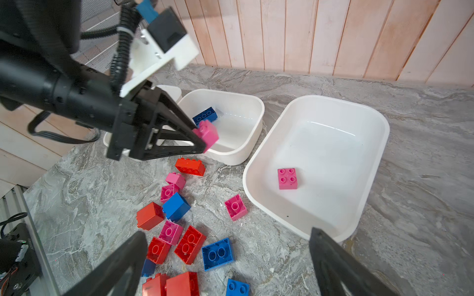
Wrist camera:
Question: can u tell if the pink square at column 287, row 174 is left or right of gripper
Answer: right

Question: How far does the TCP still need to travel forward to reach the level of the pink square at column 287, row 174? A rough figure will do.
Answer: 19 centimetres

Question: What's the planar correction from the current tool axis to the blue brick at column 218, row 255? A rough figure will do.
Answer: 1 centimetre left and 18 centimetres down

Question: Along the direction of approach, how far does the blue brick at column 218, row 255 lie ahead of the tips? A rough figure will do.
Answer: 10 centimetres

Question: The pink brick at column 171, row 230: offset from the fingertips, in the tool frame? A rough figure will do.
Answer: 10 centimetres left, 19 centimetres down and 15 centimetres forward

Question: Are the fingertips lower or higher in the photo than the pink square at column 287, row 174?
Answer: lower

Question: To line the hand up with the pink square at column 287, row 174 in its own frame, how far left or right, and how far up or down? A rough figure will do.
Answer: 12 centimetres right and 10 centimetres down

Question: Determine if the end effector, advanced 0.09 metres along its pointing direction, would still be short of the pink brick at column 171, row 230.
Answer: yes

